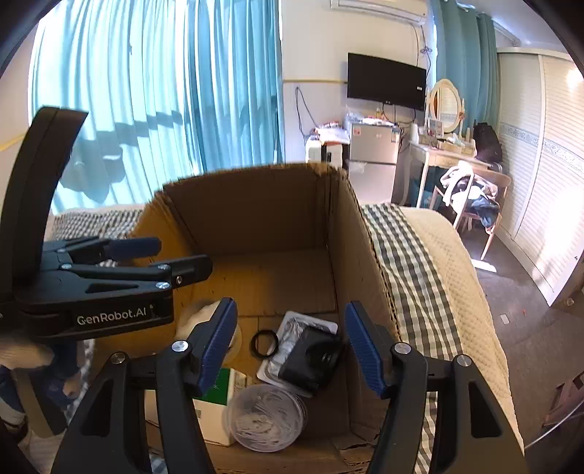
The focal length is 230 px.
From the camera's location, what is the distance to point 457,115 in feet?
4.720

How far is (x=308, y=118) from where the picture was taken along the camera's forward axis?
5.809ft

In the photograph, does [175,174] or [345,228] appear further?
[175,174]

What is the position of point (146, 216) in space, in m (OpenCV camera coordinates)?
(-0.159, -0.031, 0.210)

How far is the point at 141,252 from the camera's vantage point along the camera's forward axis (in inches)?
6.58

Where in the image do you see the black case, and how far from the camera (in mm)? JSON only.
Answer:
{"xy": [310, 359], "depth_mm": 218}

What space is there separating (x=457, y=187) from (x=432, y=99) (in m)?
0.957

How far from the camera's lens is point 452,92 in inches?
52.12

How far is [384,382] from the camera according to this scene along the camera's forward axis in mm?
64

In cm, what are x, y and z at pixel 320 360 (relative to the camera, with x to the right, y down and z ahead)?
(3.1, 12.1, 21.4)

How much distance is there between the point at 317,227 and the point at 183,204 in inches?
6.98

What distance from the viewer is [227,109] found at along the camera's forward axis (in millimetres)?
1806

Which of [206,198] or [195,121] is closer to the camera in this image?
[206,198]

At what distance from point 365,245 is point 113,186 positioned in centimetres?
140.9

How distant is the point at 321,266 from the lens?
31.8cm

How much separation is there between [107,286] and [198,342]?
0.209 ft

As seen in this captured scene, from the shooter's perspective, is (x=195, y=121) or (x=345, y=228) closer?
(x=345, y=228)

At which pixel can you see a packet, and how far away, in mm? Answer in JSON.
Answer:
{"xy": [288, 325], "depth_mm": 264}

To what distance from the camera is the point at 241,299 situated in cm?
29.6
